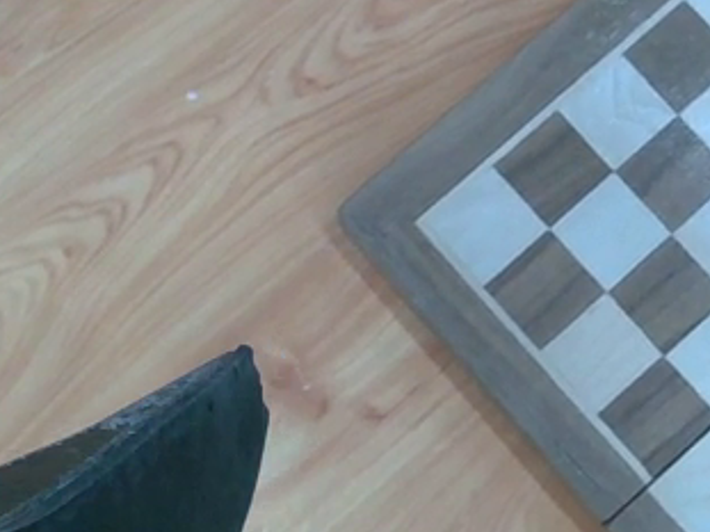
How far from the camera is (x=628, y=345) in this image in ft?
1.086

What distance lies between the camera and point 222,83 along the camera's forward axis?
393mm

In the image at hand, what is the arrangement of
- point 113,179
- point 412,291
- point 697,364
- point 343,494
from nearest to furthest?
point 697,364 → point 412,291 → point 343,494 → point 113,179

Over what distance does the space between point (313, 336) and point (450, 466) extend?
7.0 cm

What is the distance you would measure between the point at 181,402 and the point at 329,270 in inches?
10.06

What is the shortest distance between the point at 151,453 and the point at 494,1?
11.81 inches

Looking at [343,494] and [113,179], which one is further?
[113,179]

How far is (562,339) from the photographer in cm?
33.6

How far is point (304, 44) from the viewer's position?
15.31 inches

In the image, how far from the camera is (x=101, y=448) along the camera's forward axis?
0.110 m

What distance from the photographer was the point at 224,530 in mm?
138

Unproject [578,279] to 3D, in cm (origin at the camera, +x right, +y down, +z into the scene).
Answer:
(7.8, 0.5, 33.7)

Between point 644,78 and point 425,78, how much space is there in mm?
85

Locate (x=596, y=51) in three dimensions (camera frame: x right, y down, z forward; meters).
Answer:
(0.086, -0.077, 0.343)

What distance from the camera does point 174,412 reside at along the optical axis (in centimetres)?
12.1

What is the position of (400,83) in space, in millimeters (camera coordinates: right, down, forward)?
(18, -70, 380)

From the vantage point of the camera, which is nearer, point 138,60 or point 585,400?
point 585,400

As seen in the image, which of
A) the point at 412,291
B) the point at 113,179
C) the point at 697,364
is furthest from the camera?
the point at 113,179

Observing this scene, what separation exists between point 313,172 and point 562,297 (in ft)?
0.356

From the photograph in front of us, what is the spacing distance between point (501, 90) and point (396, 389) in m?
0.116

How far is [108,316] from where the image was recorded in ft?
1.291

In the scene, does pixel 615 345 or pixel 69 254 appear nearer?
pixel 615 345

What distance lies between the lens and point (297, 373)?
14.88 inches
